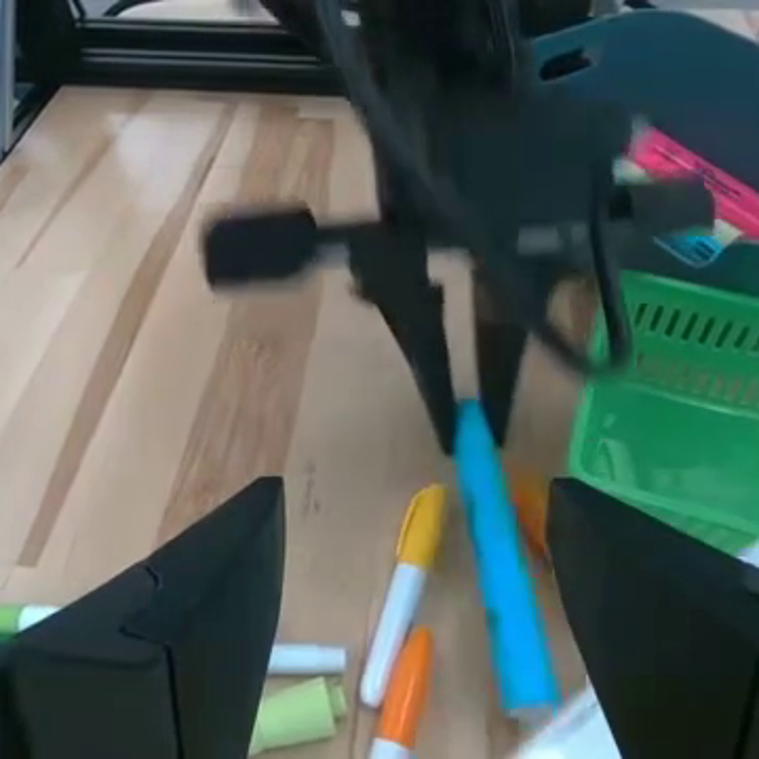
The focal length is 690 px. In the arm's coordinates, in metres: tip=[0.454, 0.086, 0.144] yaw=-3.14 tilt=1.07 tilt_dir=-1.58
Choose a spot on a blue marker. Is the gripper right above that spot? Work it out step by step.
Blue marker: pixel (502, 578)
Where the gripper would land: (379, 736)
Error right in the image ≈ 0.040 m
Error up in the image ≈ 0.040 m
Image right, in the arm's axes = (cos(yaw), sin(yaw)) = (cos(-3.14), sin(-3.14)) = (-1.000, -0.002)
Image up, in the arm's axes = (-sin(yaw), cos(yaw)) = (0.002, -1.000)
Move = error right · image right + error up · image up = 0.040 · (-1.000, -0.002) + 0.040 · (0.002, -1.000) = (-0.040, -0.040) m
New position = tip + move = (0.454, 0.086) + (-0.040, -0.040) = (0.414, 0.046) m
Length of the move = √((-0.040)² + (-0.040)²) = 0.057 m
Lined up (within 0.02 m)? 0.057 ≥ 0.02, so no
